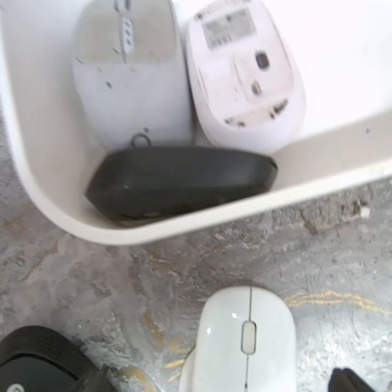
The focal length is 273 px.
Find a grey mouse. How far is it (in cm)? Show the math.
Position in the image: (127, 60)
Opposite edges: (73, 79), (183, 62)
Size in pixels = √((183 − 73)² + (79 − 62)²) = 111 px
Actual size ≈ 5.9 cm
Distance = focal length × actual size ÷ size in pixels = 273 × 5.9 ÷ 111 = 14.5 cm
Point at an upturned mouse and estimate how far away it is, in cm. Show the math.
Position in the image: (244, 73)
Opposite edges: (191, 90), (292, 63)
Size in pixels = √((292 − 191)² + (90 − 63)²) = 105 px
Actual size ≈ 5.5 cm
Distance = focal length × actual size ÷ size in pixels = 273 × 5.5 ÷ 105 = 14.3 cm
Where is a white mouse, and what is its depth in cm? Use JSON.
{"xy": [241, 372], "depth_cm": 14.4}
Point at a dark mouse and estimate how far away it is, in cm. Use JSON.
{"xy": [181, 179], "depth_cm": 11.9}
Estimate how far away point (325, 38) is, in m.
0.177
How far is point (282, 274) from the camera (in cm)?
17.2
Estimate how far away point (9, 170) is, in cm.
18.6
